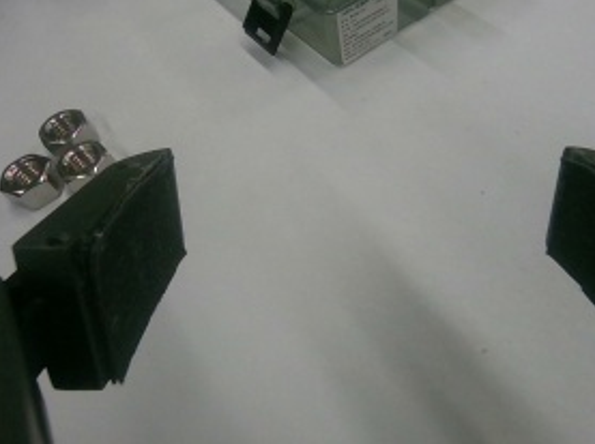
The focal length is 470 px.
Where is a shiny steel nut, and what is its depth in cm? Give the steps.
Position in the image: (65, 129)
Edge pixels: (41, 140), (89, 122)
Span in the image = √((89 − 41)² + (140 − 122)²) = 51 px
True span ≈ 2.2 cm
Distance from the camera = focal length × true span / span in the image = 470 × 2.2 / 51 = 20.3 cm
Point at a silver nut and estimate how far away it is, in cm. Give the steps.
Position in the image: (31, 183)
Edge pixels: (17, 162), (42, 204)
Span in the image = √((42 − 17)² + (204 − 162)²) = 49 px
True span ≈ 2.1 cm
Distance from the camera = focal length × true span / span in the image = 470 × 2.1 / 49 = 20.1 cm
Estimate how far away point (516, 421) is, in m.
0.131
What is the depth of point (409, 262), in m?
0.163
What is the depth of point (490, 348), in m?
0.143
